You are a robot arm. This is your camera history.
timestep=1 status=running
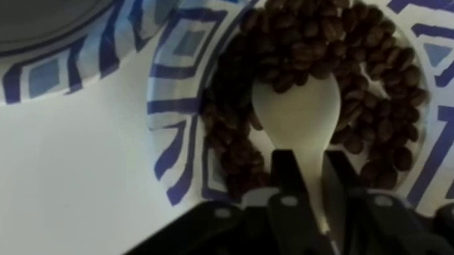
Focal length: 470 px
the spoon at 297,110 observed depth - 18.6 cm
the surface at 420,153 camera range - 19.1 cm
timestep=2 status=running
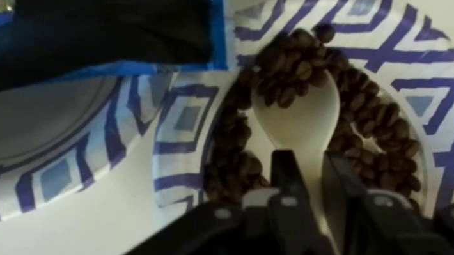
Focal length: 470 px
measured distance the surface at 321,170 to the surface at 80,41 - 9.5 cm
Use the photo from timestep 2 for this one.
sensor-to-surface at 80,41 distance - 15.6 cm
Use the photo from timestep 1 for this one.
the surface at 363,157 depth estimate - 19.5 cm
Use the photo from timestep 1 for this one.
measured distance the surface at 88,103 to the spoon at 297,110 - 8.4 cm
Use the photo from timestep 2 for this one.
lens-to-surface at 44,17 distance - 15.6 cm
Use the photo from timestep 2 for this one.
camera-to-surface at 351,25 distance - 19.8 cm
